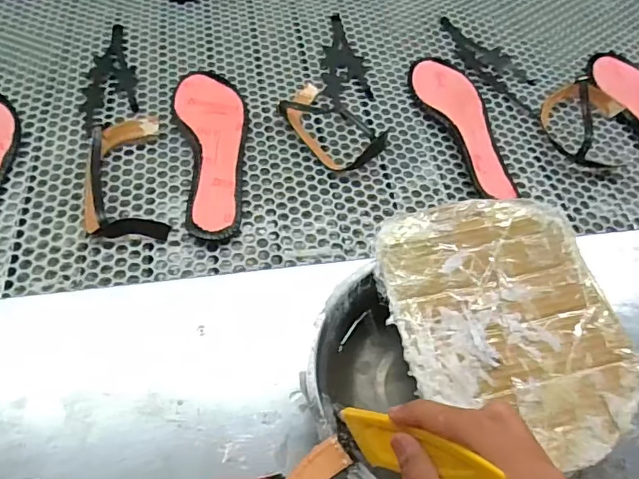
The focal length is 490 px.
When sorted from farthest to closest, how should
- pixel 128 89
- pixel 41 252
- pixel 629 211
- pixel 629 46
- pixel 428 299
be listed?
pixel 629 46 → pixel 128 89 → pixel 629 211 → pixel 41 252 → pixel 428 299

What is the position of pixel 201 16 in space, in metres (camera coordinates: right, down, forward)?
(-0.174, -0.329, 0.727)

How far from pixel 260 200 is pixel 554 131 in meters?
0.383

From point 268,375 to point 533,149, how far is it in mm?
430

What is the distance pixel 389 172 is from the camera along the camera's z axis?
0.581m

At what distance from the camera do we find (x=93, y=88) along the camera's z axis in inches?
24.93

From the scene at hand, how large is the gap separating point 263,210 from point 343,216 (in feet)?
0.288

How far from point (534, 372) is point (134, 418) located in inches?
12.05

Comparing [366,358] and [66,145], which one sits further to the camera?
[66,145]

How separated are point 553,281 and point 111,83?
1.858 ft

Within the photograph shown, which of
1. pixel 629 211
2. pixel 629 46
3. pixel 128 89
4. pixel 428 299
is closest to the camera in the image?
pixel 428 299

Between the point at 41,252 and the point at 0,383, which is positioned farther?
the point at 41,252

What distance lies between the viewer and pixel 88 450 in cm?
37.2

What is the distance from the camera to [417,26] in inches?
28.75

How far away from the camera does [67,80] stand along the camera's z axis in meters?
0.636

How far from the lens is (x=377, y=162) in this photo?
23.15 inches

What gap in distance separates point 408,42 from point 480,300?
18.19 inches

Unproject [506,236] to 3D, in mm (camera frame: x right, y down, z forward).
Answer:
(159, -2, 420)

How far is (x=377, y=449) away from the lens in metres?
0.307

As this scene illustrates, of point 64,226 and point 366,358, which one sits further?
point 64,226

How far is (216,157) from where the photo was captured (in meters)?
0.567

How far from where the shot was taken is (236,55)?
0.688m

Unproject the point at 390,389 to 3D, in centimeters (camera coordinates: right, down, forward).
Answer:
(5.8, 12.3, 40.3)
